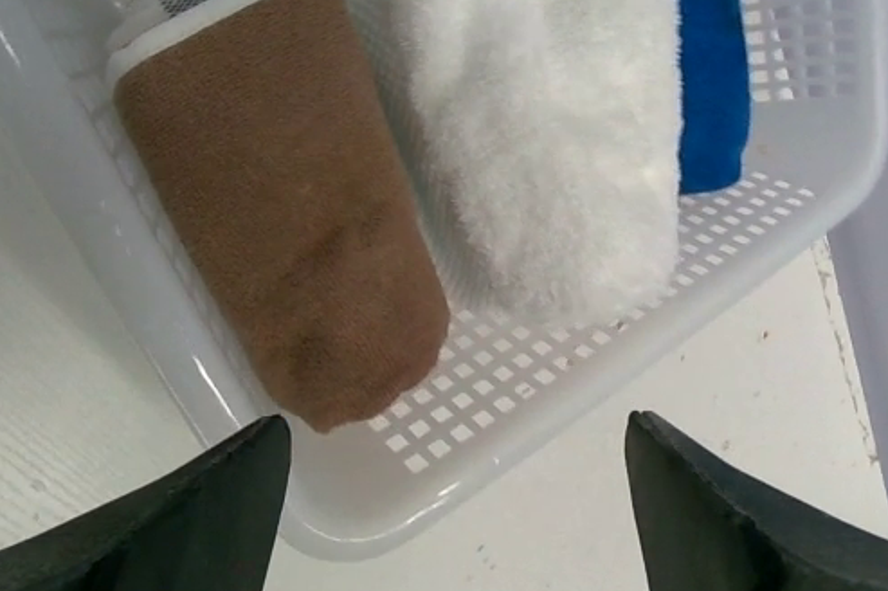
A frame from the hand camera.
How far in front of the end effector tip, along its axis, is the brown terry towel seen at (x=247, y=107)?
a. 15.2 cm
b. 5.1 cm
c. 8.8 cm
c

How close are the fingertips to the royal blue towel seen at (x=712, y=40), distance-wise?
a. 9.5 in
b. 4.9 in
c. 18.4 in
a

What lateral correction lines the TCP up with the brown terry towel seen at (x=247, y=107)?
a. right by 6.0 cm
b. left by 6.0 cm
b

